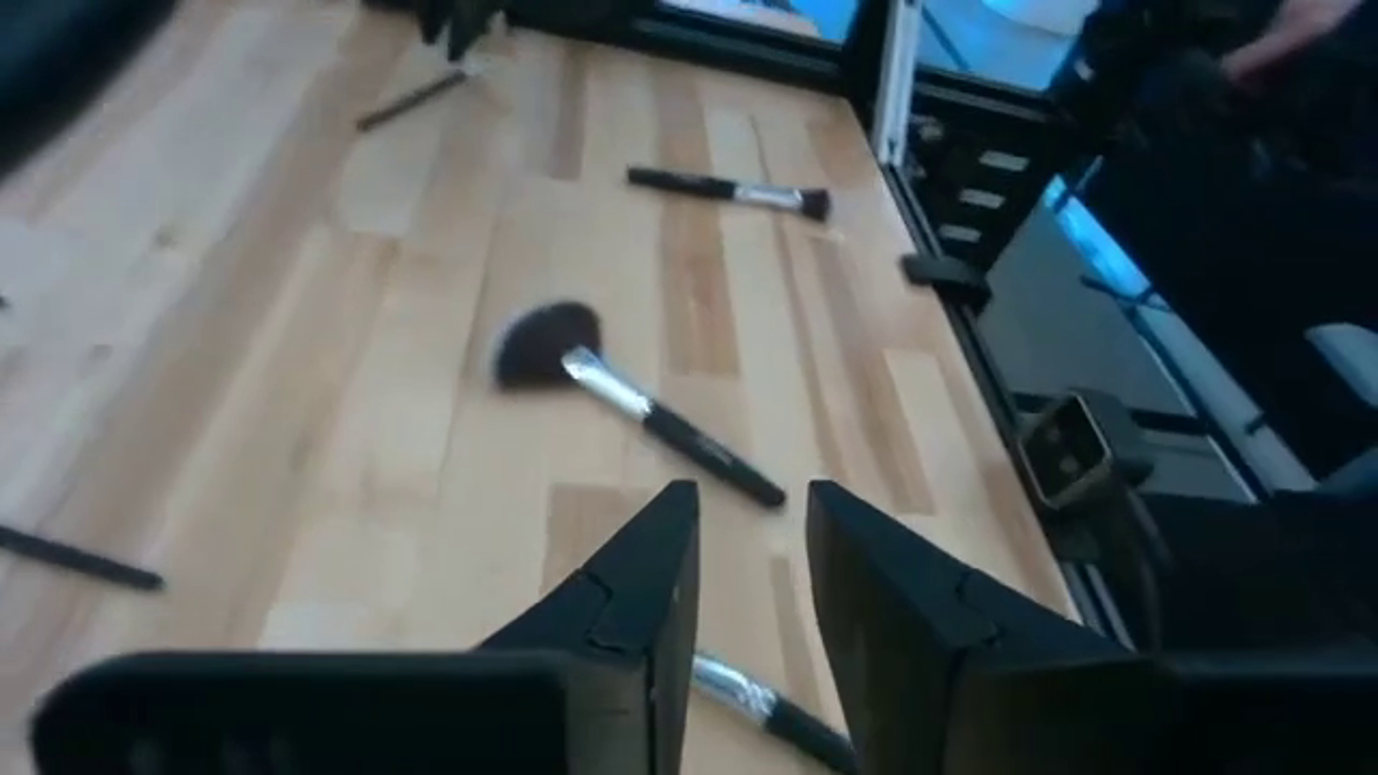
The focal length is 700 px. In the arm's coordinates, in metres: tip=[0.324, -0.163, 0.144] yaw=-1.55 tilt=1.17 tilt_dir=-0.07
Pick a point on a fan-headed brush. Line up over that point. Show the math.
Fan-headed brush: at (636, 403)
Where the gripper would land: below the picture
Error right in the picture: about -0.009 m
Error up in the picture: about 0.159 m
Picture right, in the arm's axes = (cos(yaw), sin(yaw)) = (cos(-1.55), sin(-1.55)) = (0.021, -1.000)
Picture up, in the arm's axes = (-sin(yaw), cos(yaw)) = (1.000, 0.021)
Move = error right * picture right + error up * picture up = -0.009 * (0.021, -1.000) + 0.159 * (1.000, 0.021) = (0.159, 0.012) m
New position = tip + move = (0.324, -0.163) + (0.159, 0.012) = (0.483, -0.151) m
Distance to move = sqrt(0.159^2 + 0.012^2) = 0.159 m
Lined up before moving (within 0.02 m)? 0.159 >= 0.02, so no
